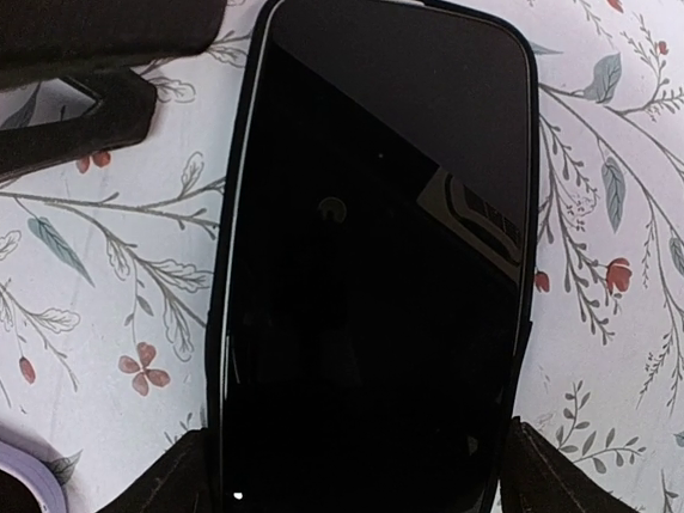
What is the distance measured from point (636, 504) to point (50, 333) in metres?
0.21

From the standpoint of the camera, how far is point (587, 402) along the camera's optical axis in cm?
10.7

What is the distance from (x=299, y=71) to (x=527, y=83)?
0.06 metres

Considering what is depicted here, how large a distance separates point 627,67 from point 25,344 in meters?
0.22

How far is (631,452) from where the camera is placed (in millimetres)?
109

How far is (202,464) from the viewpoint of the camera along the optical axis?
8.4cm

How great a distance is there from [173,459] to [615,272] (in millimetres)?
132

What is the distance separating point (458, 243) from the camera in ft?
0.32

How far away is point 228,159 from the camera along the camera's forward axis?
95mm

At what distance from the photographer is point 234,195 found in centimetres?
9.4

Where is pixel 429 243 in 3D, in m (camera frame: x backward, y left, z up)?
(-0.097, -0.021, 0.003)

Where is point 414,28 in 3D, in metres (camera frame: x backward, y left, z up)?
(-0.095, -0.019, 0.060)

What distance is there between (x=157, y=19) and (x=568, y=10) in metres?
0.13

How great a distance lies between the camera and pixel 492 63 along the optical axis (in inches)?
3.81

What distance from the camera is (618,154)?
109 mm

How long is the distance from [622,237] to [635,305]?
23mm

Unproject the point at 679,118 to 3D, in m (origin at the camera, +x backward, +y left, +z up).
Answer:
(-0.111, -0.128, 0.051)

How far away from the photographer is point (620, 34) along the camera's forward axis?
0.11m
